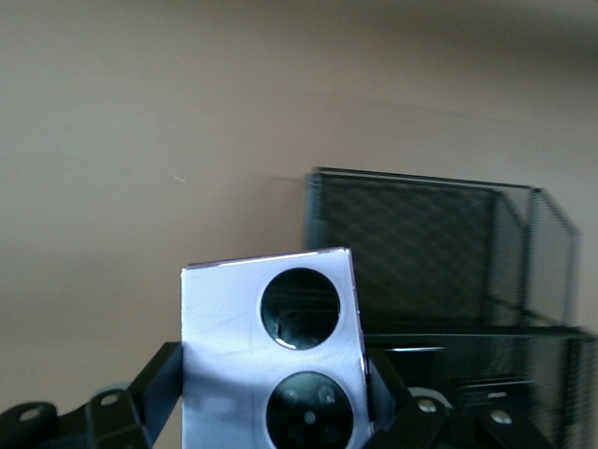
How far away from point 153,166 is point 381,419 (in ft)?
1.183

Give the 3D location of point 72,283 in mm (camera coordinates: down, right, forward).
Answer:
(64, -252, 394)

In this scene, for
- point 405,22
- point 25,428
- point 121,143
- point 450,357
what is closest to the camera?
point 25,428

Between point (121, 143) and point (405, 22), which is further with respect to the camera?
point (405, 22)

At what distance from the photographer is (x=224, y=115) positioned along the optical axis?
0.406 meters

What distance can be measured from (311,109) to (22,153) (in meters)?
0.317

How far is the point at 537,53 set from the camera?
448mm

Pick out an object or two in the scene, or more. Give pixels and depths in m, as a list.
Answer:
- lilac-white flip phone [273,354]: 0.147 m

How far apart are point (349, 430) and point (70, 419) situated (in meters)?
0.095

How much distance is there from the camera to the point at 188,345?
0.492 feet

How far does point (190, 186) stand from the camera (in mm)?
405

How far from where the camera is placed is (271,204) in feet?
1.366

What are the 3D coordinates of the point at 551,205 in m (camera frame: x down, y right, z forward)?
(-0.026, 0.320, 0.459)

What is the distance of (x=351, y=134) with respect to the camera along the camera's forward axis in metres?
0.424

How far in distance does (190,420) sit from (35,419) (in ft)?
0.197

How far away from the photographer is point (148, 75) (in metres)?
0.395

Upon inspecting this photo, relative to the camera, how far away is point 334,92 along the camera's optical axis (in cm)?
42.0

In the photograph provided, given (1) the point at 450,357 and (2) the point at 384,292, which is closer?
(1) the point at 450,357
